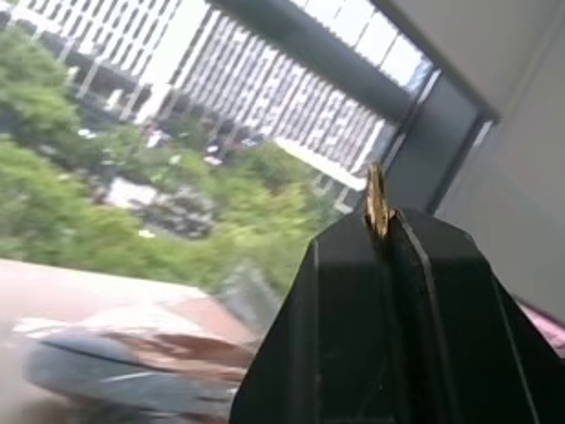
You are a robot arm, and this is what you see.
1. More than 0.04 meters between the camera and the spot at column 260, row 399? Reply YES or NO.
YES
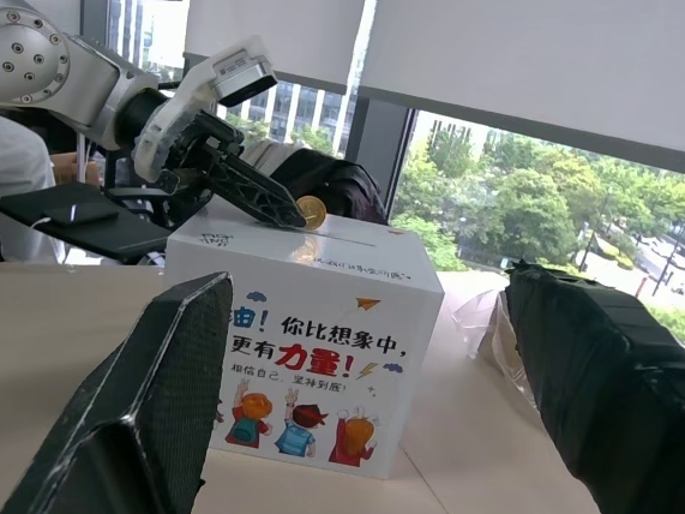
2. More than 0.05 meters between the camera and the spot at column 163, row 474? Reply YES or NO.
YES
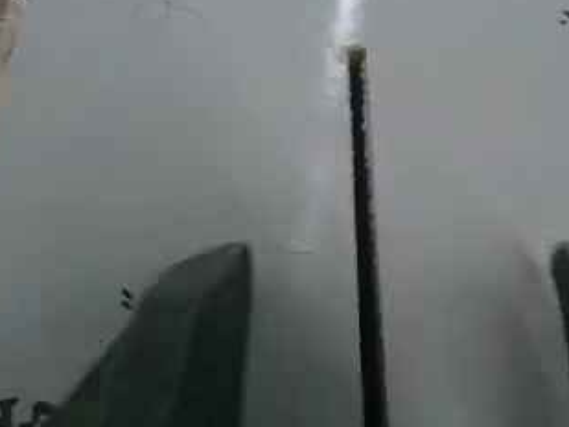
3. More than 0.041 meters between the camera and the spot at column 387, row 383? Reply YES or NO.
YES
